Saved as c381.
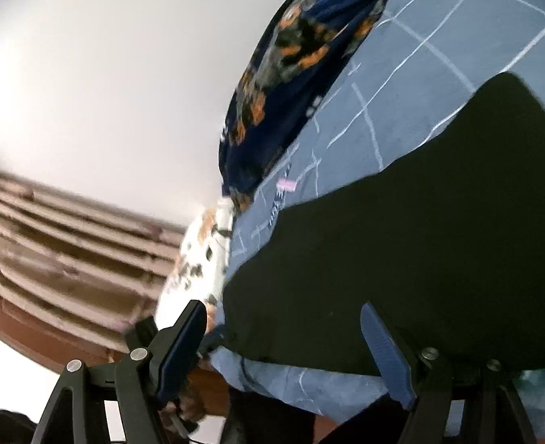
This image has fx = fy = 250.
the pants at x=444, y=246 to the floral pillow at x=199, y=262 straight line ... 86.4 cm
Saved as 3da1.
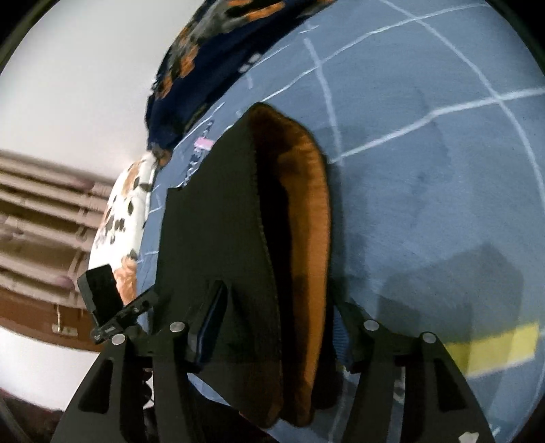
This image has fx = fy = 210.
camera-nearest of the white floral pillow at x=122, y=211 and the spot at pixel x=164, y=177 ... the spot at pixel x=164, y=177
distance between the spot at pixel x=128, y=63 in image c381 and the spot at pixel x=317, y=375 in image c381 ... 86.7 cm
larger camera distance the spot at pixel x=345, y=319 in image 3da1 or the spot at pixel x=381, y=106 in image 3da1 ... the spot at pixel x=381, y=106 in image 3da1
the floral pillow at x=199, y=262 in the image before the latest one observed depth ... 89.7 cm
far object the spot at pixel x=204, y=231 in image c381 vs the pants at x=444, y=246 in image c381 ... the spot at pixel x=204, y=231 in image c381
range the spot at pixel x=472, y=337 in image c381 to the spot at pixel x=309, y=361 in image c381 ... 18.0 cm
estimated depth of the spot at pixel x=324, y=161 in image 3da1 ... 14.1 cm
